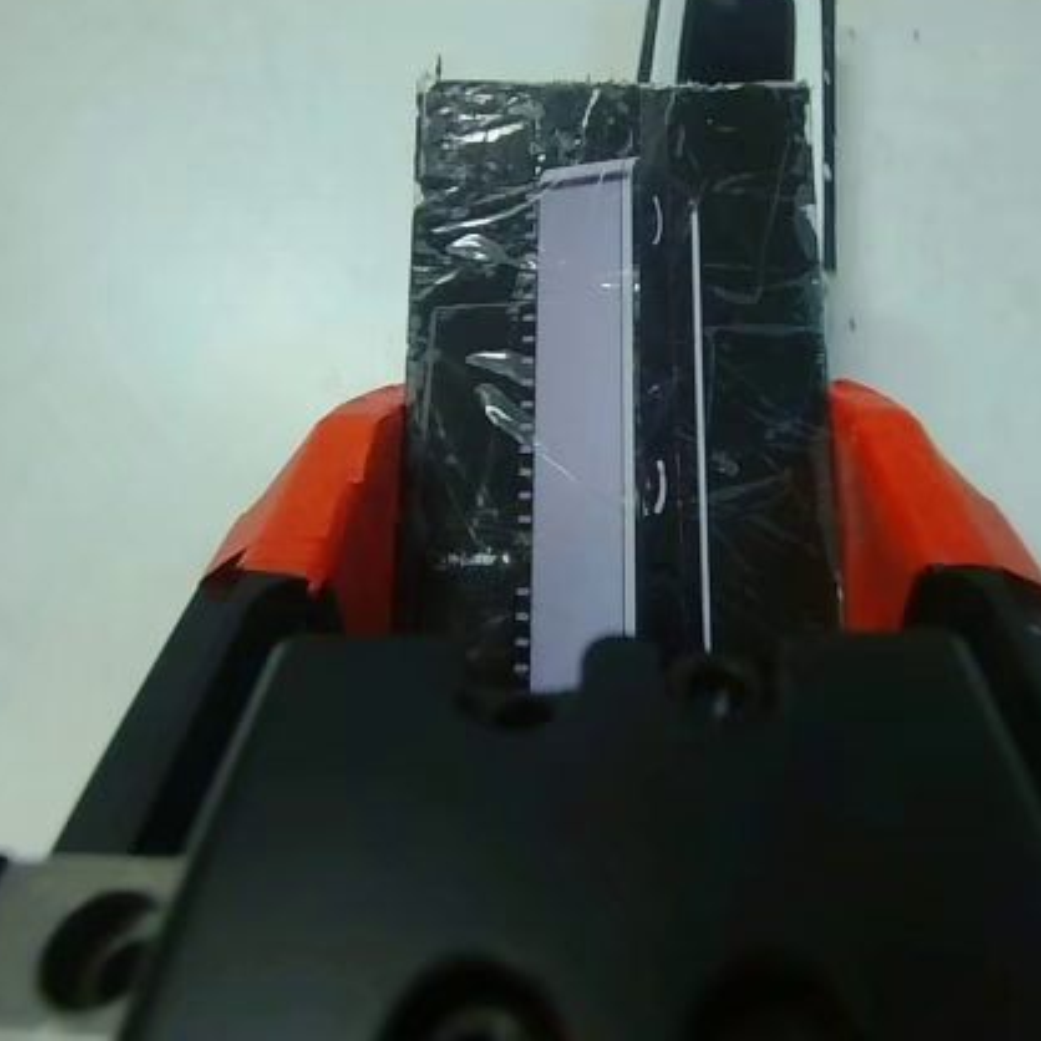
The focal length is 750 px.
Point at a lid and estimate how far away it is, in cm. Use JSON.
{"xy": [613, 384], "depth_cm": 11.2}
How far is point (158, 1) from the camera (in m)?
0.208
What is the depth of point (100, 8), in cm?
20.6
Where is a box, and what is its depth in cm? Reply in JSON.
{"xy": [740, 23], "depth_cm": 18.8}
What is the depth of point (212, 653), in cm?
7.1
